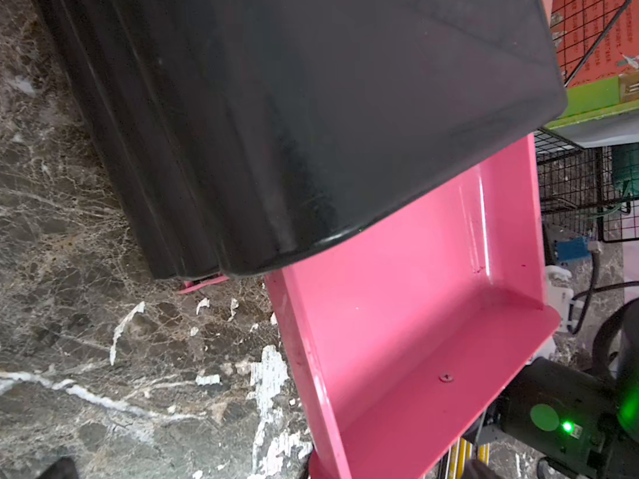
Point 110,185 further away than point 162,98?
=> yep
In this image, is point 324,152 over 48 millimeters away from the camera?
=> yep
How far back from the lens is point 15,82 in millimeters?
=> That's 221 millimeters.
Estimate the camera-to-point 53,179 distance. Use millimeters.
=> 227 millimeters from the camera.
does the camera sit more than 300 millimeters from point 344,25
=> nope
